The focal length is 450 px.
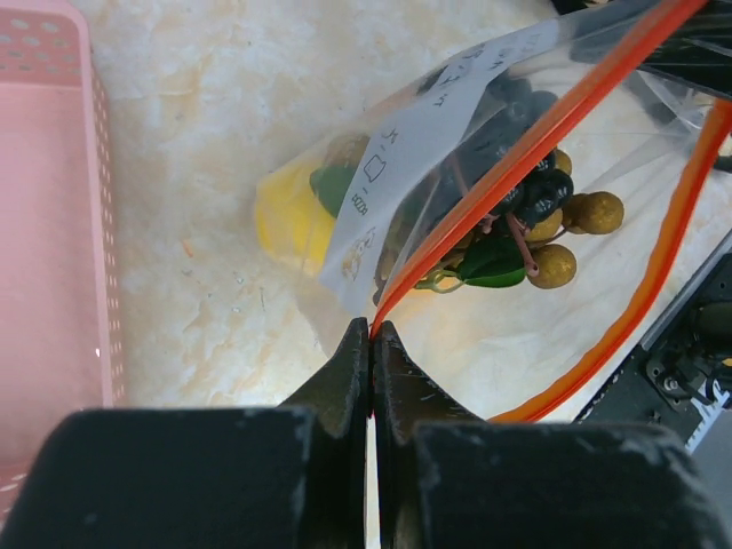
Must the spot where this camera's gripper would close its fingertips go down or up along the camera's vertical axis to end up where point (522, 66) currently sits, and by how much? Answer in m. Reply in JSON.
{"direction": "up", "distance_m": 0.094}

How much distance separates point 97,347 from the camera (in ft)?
1.04

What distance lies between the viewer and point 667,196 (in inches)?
19.65

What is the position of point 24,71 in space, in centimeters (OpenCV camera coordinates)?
(-23.6, -13.9, 30.1)

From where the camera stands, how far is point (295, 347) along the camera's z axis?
0.36m

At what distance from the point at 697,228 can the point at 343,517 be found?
1.953 feet

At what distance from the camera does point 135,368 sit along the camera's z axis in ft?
1.07

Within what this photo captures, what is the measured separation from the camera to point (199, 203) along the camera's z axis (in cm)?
34.8

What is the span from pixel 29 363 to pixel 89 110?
179 millimetres

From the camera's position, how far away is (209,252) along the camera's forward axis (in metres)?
0.35

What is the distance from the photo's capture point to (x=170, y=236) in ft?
1.12

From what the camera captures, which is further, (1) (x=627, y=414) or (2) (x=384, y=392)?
(1) (x=627, y=414)

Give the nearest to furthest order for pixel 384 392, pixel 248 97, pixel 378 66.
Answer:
pixel 384 392 → pixel 248 97 → pixel 378 66

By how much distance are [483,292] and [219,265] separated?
236 millimetres

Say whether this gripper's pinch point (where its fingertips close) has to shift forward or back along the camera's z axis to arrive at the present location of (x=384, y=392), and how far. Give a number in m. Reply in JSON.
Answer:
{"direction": "back", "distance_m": 0.061}

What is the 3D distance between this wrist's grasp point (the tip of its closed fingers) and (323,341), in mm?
227

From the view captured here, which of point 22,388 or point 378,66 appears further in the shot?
point 378,66

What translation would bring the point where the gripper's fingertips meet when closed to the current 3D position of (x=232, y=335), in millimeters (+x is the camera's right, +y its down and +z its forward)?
(-110, 28, 200)

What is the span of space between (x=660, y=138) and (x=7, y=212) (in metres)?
0.62

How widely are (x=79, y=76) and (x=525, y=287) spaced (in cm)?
40.5

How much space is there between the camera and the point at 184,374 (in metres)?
0.34

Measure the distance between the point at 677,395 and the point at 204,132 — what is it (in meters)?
0.53

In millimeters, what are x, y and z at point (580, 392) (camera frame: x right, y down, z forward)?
(208, 118, 443)

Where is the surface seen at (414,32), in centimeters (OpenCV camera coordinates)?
(4.0, -22.8, 41.7)

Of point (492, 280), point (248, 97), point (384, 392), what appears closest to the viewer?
point (384, 392)

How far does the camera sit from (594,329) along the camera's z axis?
454mm
